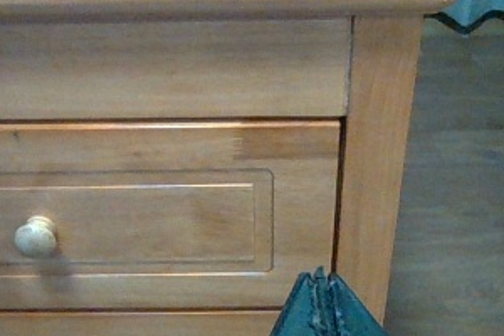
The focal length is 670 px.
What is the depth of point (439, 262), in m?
0.87
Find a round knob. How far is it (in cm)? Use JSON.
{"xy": [36, 239], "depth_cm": 40.1}
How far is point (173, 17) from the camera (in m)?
0.34
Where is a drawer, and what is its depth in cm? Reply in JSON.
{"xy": [192, 214], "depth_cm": 41.4}
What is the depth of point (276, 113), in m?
0.38
